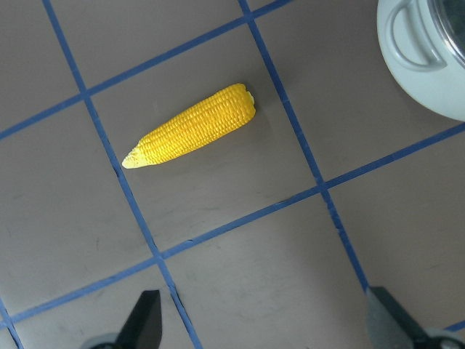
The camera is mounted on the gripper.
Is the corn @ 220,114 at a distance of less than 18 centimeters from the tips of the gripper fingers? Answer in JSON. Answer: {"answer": false}
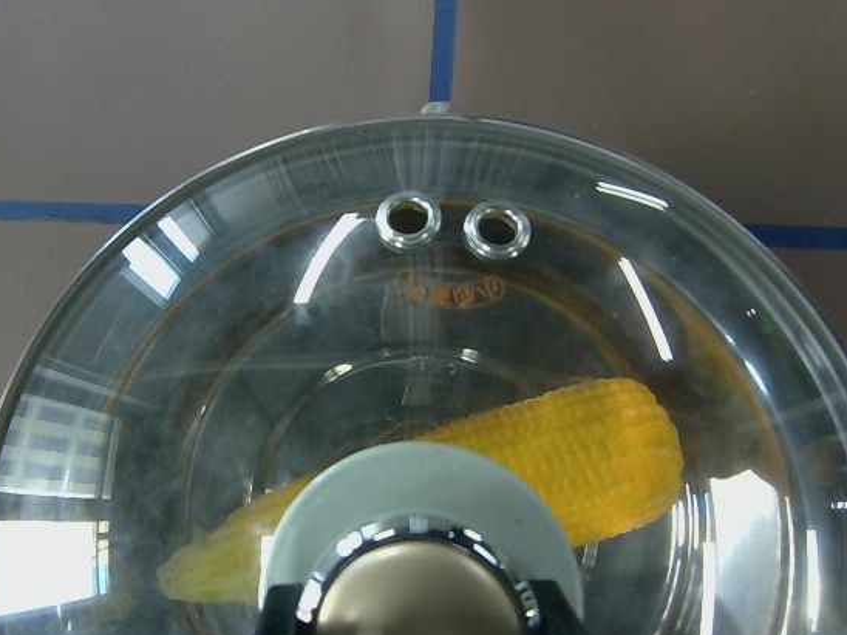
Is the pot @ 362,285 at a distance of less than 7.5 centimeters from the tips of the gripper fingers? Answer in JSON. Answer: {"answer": false}
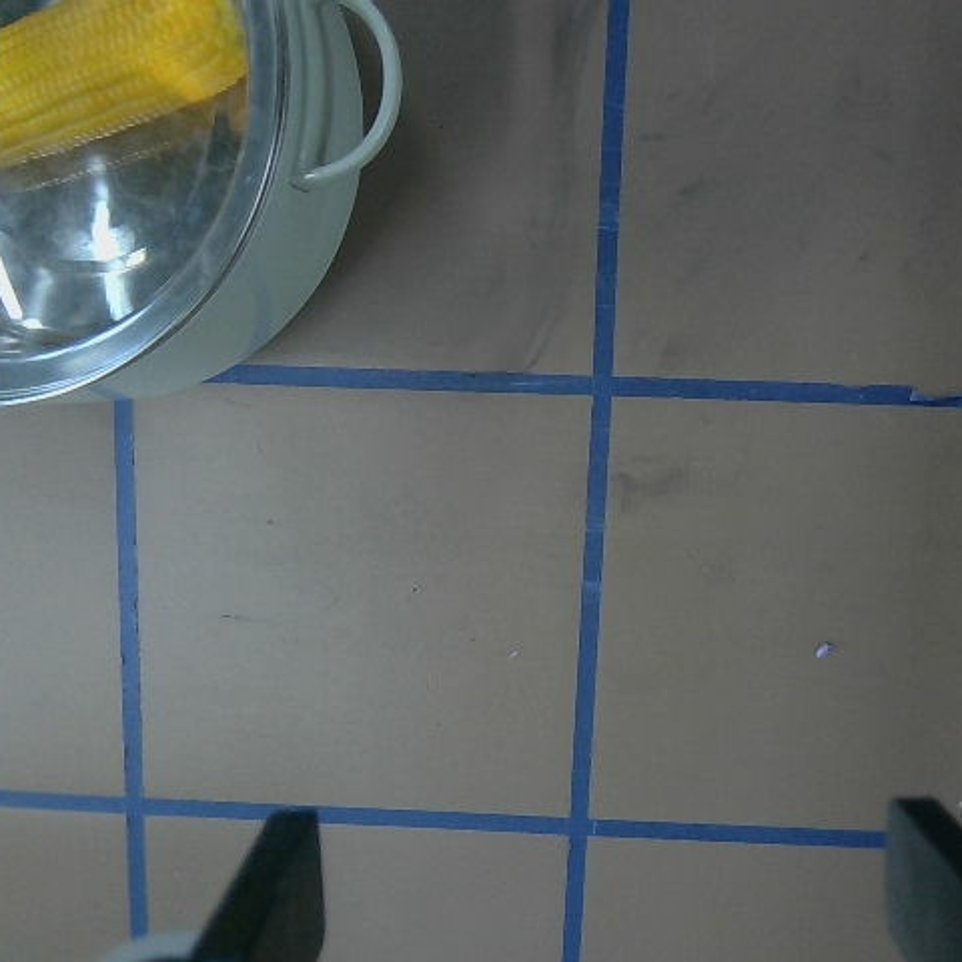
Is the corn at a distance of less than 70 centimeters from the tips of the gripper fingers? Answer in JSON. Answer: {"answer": true}
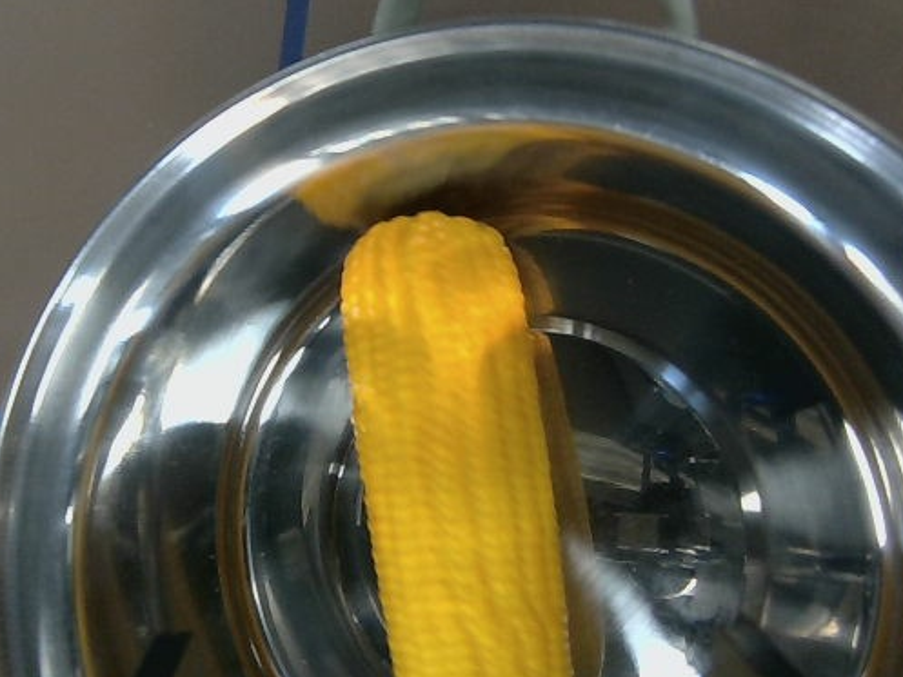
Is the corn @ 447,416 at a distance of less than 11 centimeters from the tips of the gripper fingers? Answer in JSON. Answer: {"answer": true}
